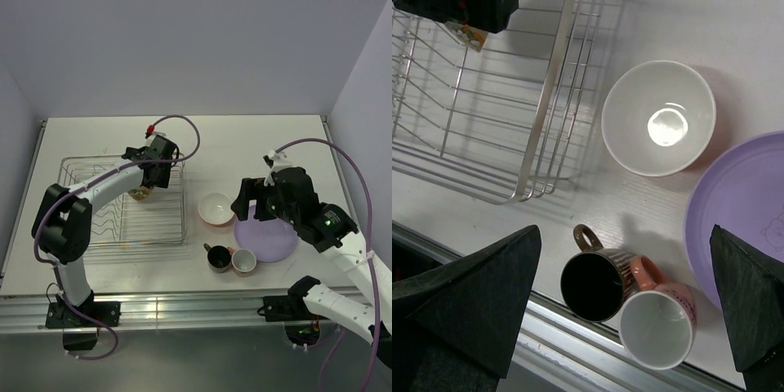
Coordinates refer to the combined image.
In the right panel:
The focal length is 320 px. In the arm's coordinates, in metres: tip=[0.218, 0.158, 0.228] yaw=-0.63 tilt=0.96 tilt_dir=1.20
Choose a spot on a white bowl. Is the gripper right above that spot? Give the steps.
White bowl: pixel (659, 117)
Where the gripper would land: (700, 218)
Error right in the picture ≈ -0.047 m
Error up in the picture ≈ 0.117 m
Picture right, in the arm's axes = (cos(yaw), sin(yaw)) = (cos(-0.63), sin(-0.63)) = (0.808, -0.589)
Picture up, in the arm's axes = (-sin(yaw), cos(yaw)) = (0.589, 0.808)
Move = error right × picture right + error up × picture up = -0.047 × (0.808, -0.589) + 0.117 × (0.589, 0.808) = (0.031, 0.122) m
Goal = tip + move = (0.218, 0.158) + (0.031, 0.122) = (0.249, 0.280) m
Length of the move = √(0.031² + 0.122²) = 0.126 m
Lined up (within 0.02 m)? 0.126 ≥ 0.02, so no
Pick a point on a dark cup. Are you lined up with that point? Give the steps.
Dark cup: pixel (592, 286)
Where the gripper would land: (700, 218)
Error right in the picture ≈ -0.107 m
Error up in the picture ≈ -0.072 m
Picture right, in the arm's axes = (cos(yaw), sin(yaw)) = (cos(-0.63), sin(-0.63)) = (0.808, -0.589)
Picture up, in the arm's axes = (-sin(yaw), cos(yaw)) = (0.589, 0.808)
Move = error right × picture right + error up × picture up = -0.107 × (0.808, -0.589) + (-0.072) × (0.589, 0.808) = (-0.129, 0.005) m
Goal = tip + move = (0.218, 0.158) + (-0.129, 0.005) = (0.089, 0.163) m
Length of the move = √((-0.129)² + 0.005²) = 0.129 m
Lined up (within 0.02 m)? 0.129 ≥ 0.02, so no
